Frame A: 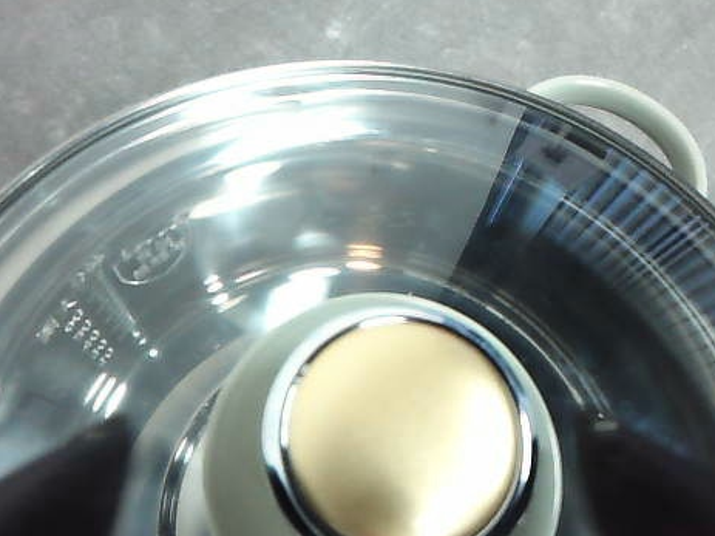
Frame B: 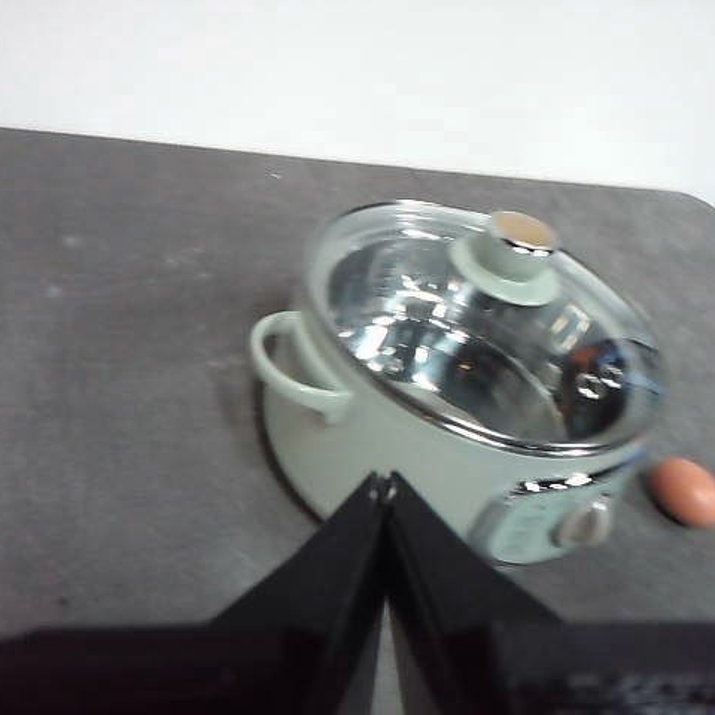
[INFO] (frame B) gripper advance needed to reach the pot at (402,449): 19 centimetres
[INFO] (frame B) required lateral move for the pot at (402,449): right
